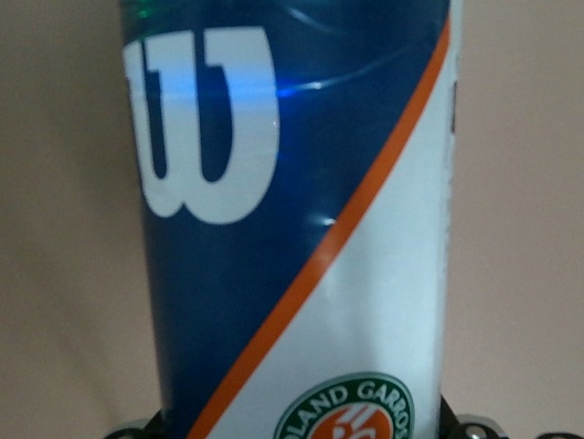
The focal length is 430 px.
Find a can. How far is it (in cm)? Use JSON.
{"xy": [303, 244], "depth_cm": 8.3}
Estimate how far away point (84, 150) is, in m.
0.21
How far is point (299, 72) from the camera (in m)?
0.08
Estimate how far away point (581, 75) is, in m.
0.24
